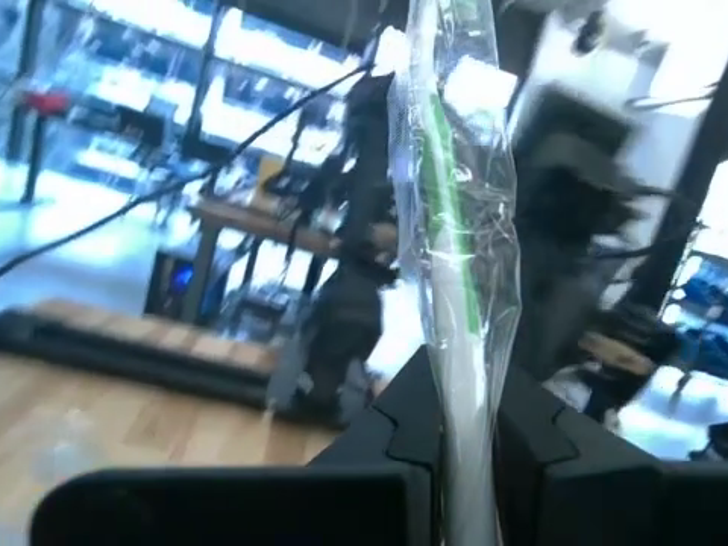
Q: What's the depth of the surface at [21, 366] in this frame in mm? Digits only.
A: 557
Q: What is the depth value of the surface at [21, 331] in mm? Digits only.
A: 594
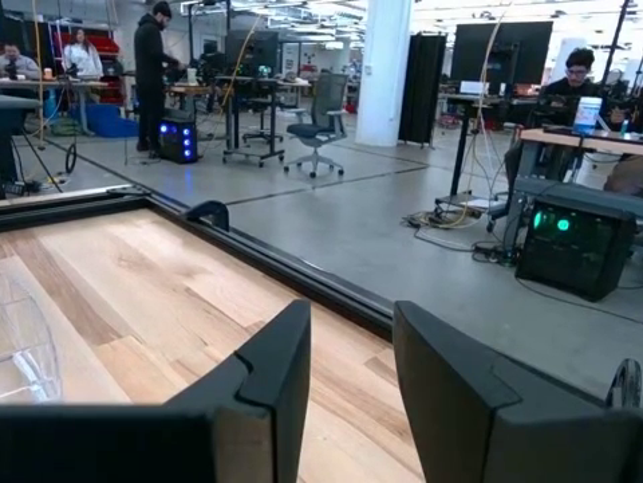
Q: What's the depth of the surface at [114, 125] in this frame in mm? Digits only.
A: 5669
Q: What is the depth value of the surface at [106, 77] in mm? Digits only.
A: 5229
